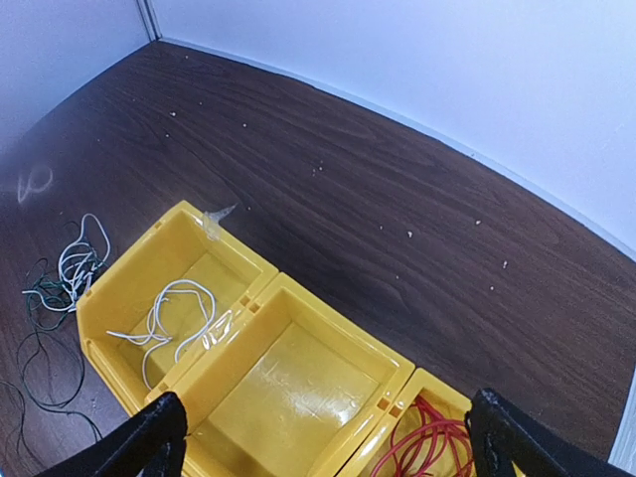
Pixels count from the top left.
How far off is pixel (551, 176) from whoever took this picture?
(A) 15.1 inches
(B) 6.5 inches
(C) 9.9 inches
(A)
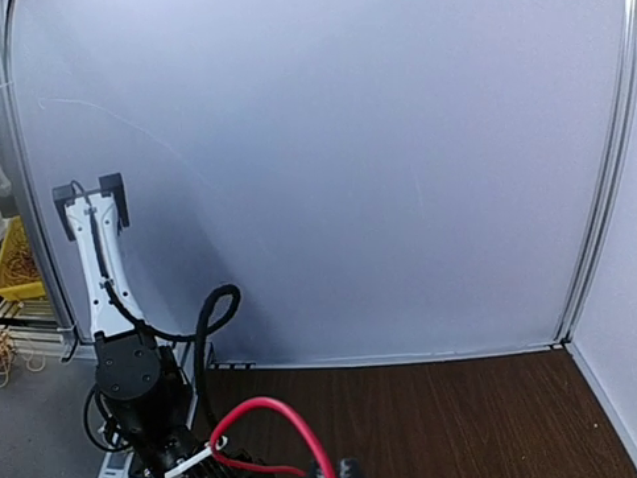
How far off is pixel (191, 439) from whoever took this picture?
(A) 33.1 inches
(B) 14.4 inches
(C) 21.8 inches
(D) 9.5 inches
(B)
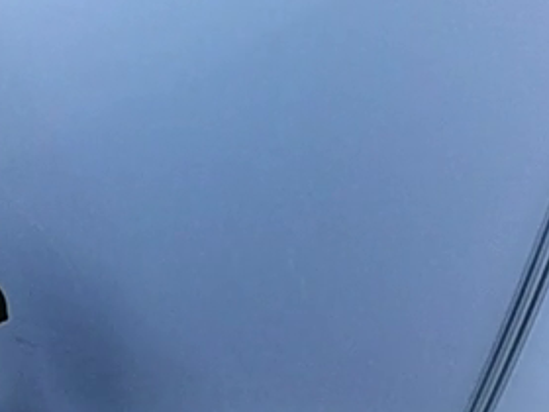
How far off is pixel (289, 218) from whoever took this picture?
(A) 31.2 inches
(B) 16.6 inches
(A)
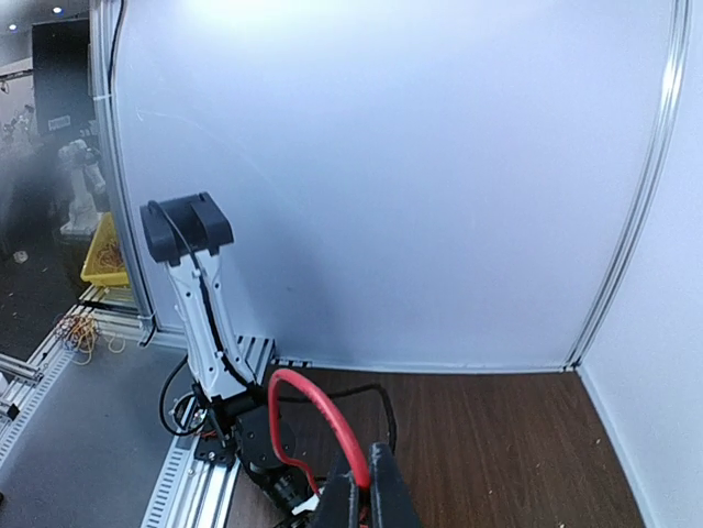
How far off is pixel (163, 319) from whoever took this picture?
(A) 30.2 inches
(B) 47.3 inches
(A)
